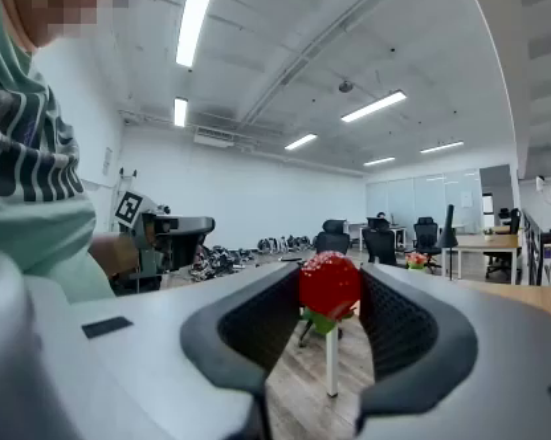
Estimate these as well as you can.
> What's the z-distance of the point at (229, 175) from the camera?
(A) 7.90 m
(B) 11.39 m
(C) 5.48 m
(D) 3.80 m
(C) 5.48 m
> Measure the point at (281, 58) to the point at (249, 109), straight line.
(A) 1.70 m
(B) 0.59 m
(C) 1.00 m
(D) 0.35 m
(A) 1.70 m
> Which is at less depth: the point at (196, 9) or the point at (417, 172)?
(A) the point at (417, 172)
(B) the point at (196, 9)
(B) the point at (196, 9)
